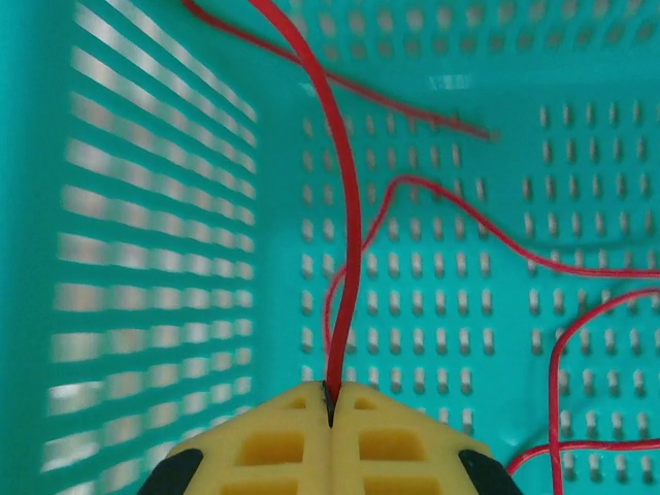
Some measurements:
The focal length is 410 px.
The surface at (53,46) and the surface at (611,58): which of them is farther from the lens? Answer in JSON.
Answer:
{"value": "surface at (611,58)"}
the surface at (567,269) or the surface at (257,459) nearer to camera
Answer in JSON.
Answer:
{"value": "surface at (257,459)"}
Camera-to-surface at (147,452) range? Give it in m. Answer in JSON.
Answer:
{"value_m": 0.105}
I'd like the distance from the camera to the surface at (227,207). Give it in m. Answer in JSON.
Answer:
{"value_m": 0.146}
